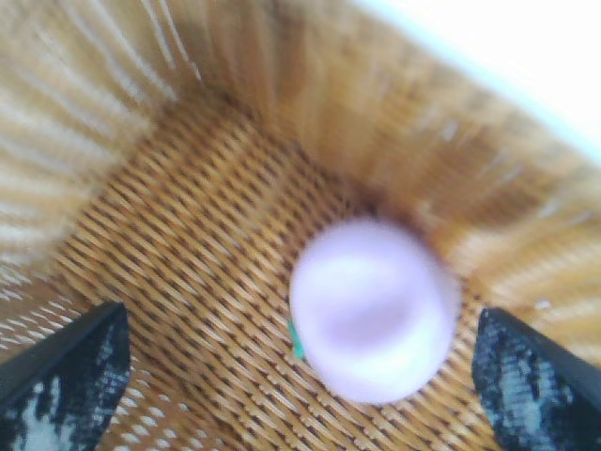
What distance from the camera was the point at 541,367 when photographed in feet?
0.31

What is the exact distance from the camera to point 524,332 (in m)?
0.10

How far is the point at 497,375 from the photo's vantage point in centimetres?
11.0

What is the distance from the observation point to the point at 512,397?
0.343 ft

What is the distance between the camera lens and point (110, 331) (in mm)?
109

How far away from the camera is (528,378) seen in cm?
9.8

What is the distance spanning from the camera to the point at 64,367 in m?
0.09

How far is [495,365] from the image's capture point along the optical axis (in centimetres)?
11.1
